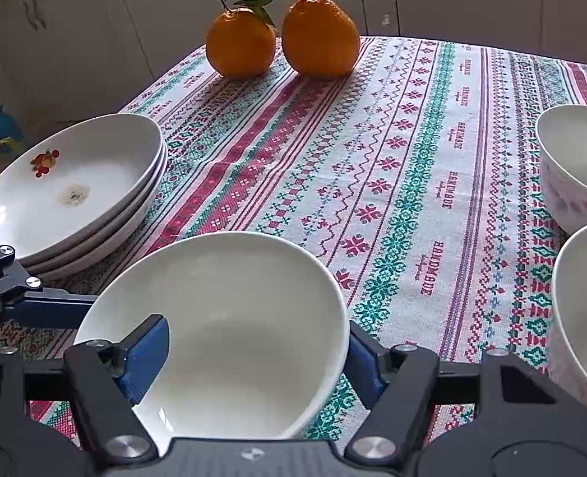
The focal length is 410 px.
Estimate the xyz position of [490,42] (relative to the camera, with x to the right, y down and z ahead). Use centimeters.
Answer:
(50.4, -48.2, 88.0)

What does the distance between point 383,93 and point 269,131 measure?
119 mm

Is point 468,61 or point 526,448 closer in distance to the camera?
point 526,448

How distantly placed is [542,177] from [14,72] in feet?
6.605

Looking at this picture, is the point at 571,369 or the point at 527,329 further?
the point at 527,329

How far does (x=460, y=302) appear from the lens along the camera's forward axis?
211 millimetres

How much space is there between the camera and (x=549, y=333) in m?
0.153

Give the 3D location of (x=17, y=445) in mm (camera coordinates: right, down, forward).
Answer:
(-40, 31, 46)

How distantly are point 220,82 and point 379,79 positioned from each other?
0.182 metres

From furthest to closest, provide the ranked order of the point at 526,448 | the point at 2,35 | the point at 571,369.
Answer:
1. the point at 2,35
2. the point at 571,369
3. the point at 526,448

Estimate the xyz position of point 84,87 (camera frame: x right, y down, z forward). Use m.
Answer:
(-0.822, -0.603, 1.437)

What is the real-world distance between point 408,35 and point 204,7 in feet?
1.907

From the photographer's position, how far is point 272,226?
0.901ft

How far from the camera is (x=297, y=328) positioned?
16.2 centimetres

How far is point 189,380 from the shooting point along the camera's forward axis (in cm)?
16.7

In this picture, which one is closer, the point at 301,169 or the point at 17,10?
the point at 301,169

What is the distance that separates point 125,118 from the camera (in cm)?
33.0

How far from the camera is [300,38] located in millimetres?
376

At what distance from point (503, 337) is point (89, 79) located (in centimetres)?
164.1

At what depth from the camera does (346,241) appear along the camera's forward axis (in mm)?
255

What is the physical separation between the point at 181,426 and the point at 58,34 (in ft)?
5.350

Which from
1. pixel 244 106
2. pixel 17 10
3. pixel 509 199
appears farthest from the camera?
pixel 17 10

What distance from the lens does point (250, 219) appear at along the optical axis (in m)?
0.280
